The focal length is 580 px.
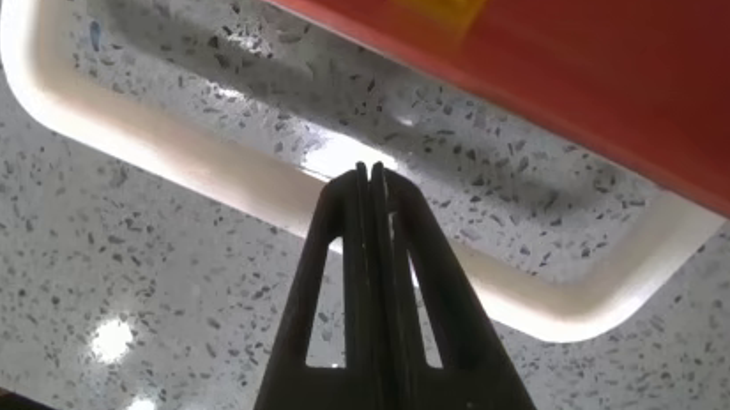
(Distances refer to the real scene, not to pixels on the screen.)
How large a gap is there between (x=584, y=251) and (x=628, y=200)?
1.9 centimetres

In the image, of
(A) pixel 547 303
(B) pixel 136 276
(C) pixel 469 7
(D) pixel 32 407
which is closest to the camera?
(C) pixel 469 7

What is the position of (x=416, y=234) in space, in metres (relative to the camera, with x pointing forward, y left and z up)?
(0.108, -0.009, -0.005)

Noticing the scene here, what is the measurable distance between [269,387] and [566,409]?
0.158 meters

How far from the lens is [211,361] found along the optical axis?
0.204 meters

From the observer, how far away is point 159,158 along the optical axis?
0.122m

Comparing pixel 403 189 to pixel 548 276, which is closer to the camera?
pixel 403 189

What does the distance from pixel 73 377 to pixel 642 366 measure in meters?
0.205

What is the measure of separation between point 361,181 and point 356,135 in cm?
4.1

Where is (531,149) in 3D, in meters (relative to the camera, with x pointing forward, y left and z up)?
(0.159, -0.045, 0.015)

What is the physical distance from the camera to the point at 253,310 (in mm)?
191

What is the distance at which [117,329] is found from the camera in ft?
0.652

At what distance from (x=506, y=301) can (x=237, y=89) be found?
8.8 centimetres

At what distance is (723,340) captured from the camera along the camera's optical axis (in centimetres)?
18.7

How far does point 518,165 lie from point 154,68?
4.04 inches

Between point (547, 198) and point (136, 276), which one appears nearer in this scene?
point (547, 198)

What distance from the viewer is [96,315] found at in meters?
0.196

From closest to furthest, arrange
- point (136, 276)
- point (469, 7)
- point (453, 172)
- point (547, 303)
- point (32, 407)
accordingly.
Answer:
point (469, 7)
point (547, 303)
point (453, 172)
point (136, 276)
point (32, 407)

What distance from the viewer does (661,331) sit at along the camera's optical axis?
7.35 inches

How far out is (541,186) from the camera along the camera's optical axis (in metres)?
0.164

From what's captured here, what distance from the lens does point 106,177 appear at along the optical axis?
169 mm

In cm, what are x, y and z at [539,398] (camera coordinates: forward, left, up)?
(20.3, -6.1, -6.7)

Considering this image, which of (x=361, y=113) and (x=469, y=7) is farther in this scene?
(x=361, y=113)
